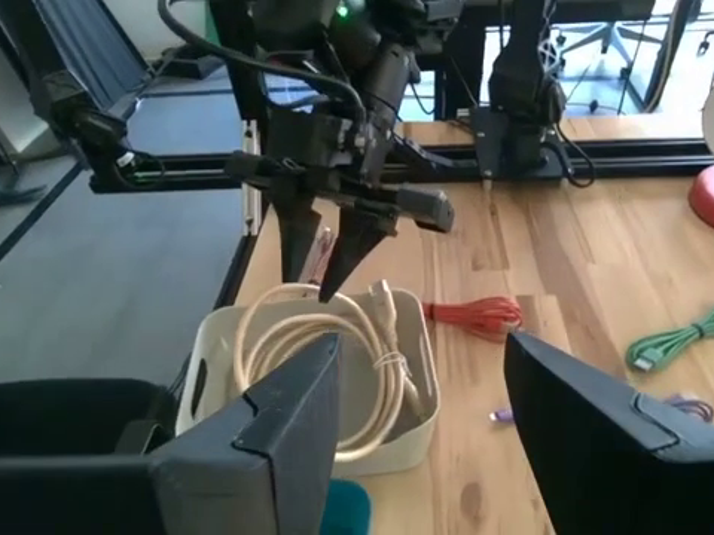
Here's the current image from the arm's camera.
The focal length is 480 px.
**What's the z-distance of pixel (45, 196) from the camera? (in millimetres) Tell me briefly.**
Seen from the camera, pixel (45, 196) lies at a depth of 2264 millimetres.

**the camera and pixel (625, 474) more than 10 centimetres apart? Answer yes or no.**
No

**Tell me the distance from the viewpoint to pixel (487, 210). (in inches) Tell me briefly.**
The estimated depth of pixel (487, 210) from the camera is 24.9 inches.

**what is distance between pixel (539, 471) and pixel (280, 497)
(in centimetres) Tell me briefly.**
Taking depth into account, pixel (539, 471) and pixel (280, 497) are 5.0 centimetres apart.

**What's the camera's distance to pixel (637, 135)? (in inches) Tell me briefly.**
The depth of pixel (637, 135) is 27.3 inches.

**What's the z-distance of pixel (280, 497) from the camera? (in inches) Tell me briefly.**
Measured from the camera, pixel (280, 497) is 2.5 inches away.

